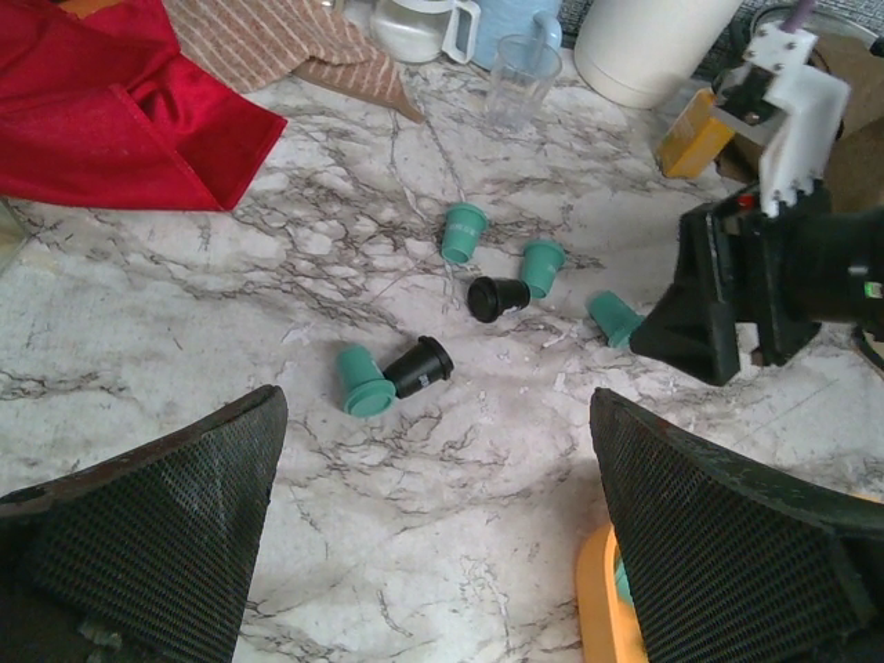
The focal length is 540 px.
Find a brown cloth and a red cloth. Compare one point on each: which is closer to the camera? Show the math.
Brown cloth: pixel (250, 42), depth ≈ 47.2 cm
Red cloth: pixel (115, 123), depth ≈ 37.5 cm
Compare the depths: 37.5 < 47.2
Closer: red cloth
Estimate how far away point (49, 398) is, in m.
0.33
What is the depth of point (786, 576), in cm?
6.3
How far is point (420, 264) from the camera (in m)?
0.44
